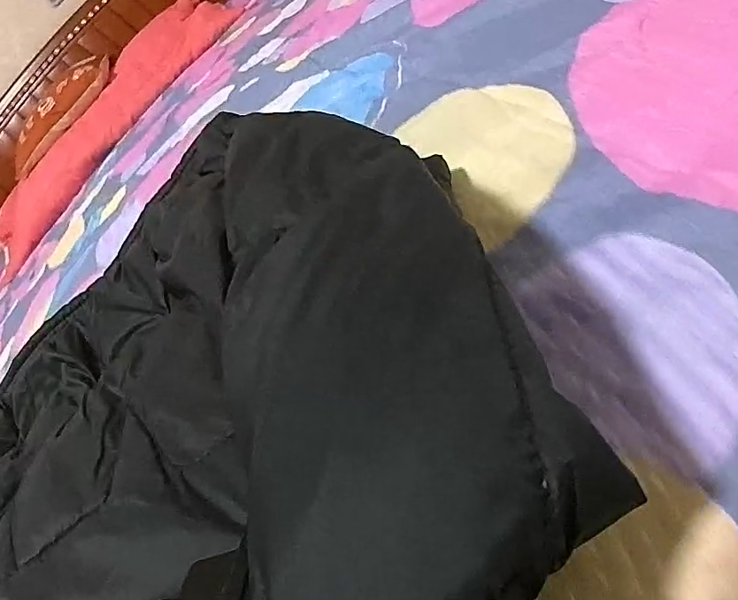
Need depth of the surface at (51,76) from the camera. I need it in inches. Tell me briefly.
Along the camera's viewing axis, the surface at (51,76) is 54.9 inches out.
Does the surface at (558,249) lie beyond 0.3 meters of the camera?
no
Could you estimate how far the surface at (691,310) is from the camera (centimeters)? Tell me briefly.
From where the picture was taken, the surface at (691,310) is about 12.2 centimeters away.
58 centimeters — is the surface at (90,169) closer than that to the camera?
no
